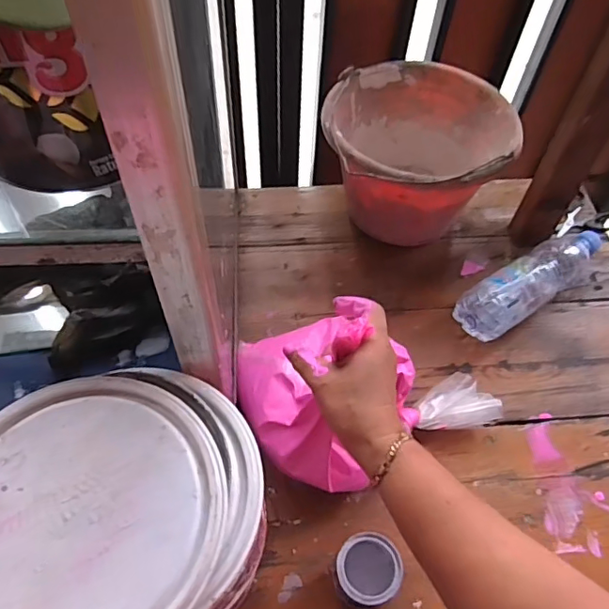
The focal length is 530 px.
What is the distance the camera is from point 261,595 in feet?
1.638

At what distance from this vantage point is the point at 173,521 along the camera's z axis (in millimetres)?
329

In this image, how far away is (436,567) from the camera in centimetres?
36.7

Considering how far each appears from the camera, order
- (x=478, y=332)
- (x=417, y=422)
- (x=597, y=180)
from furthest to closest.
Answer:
(x=597, y=180) → (x=478, y=332) → (x=417, y=422)

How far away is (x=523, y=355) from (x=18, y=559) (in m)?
0.563

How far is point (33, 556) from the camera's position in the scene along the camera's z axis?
0.313m

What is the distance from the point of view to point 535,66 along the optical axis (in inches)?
31.99

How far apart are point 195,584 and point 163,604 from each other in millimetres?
20

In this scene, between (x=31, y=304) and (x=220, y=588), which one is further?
(x=31, y=304)

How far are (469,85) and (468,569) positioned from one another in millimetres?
591

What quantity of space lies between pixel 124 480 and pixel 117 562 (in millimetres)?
47

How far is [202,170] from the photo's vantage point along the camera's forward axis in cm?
88.7

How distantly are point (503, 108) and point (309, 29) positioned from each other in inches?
11.29

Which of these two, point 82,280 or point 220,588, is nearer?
point 220,588

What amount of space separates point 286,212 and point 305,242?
2.71 inches

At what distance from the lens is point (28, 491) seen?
0.334 m

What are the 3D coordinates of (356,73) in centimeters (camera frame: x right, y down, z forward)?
(7.0, -31.0, 71.5)

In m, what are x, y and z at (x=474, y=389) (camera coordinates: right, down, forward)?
(0.186, 0.093, 0.583)

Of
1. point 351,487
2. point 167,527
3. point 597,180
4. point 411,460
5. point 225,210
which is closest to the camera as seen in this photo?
point 167,527

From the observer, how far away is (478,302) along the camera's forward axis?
0.648 meters

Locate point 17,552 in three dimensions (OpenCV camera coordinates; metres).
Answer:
(-0.170, 0.146, 0.314)

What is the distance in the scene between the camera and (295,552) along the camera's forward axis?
20.57 inches

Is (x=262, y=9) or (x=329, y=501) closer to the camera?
(x=329, y=501)
